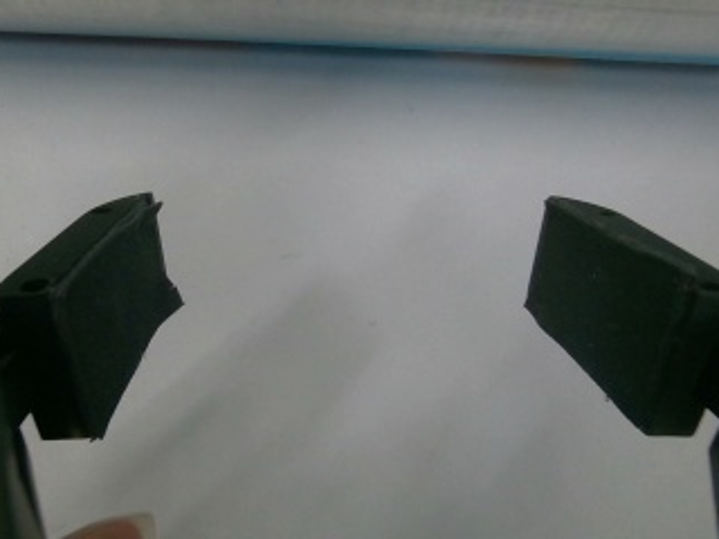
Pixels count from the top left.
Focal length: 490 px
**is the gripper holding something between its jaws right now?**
no, the space between the jaws is empty.

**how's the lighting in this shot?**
dim, with soft shadows

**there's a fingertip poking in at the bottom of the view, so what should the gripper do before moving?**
wait until the hand is clear

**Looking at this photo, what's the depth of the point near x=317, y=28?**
The depth is 6.4 inches.

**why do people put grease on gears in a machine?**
it cuts down friction and wear so the gears turn smoothly.

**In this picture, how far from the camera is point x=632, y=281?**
Around 3.2 inches.

